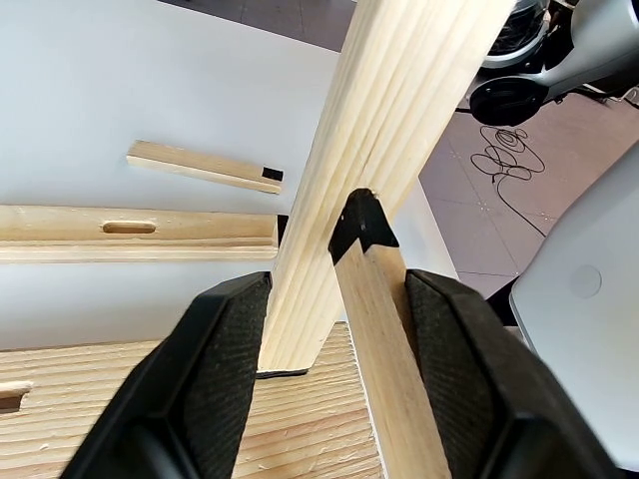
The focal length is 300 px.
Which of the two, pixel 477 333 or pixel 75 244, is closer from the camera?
pixel 477 333

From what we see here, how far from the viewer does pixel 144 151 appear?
253 mm

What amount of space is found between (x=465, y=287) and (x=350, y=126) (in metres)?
0.06

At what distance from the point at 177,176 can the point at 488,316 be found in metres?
0.26

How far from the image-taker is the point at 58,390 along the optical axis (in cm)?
13.9

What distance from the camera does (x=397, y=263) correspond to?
0.324 ft

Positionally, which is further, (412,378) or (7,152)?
(7,152)

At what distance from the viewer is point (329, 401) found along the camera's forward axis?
0.18 m

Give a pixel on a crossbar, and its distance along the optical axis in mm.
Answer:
[385, 330], 92 mm

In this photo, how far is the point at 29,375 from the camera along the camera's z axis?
0.14 metres

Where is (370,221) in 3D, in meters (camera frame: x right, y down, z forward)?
(0.015, -0.013, 0.106)

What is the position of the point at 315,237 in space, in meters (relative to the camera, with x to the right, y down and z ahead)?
(-0.006, -0.009, 0.126)

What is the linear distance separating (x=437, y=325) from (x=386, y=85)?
0.238 ft

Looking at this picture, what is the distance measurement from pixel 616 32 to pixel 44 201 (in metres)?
0.45

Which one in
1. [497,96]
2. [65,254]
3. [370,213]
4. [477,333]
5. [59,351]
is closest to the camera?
[477,333]

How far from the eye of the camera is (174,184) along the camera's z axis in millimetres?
249

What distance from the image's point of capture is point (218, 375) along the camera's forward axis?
0.206ft

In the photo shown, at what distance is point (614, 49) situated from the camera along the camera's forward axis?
0.811ft
